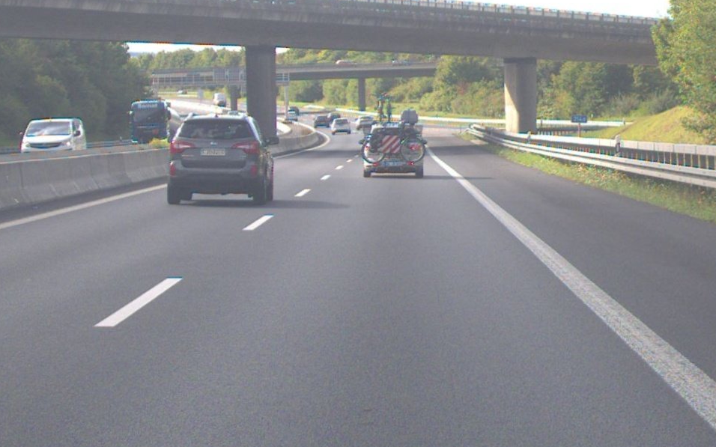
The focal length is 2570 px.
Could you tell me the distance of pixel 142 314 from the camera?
67.5ft

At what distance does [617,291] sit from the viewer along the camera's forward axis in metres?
23.6

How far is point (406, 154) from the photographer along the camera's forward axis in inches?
2888

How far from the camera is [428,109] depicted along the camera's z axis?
74.3 m

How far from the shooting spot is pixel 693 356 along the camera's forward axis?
17090mm

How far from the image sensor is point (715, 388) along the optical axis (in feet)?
49.4

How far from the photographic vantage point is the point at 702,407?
46.1ft
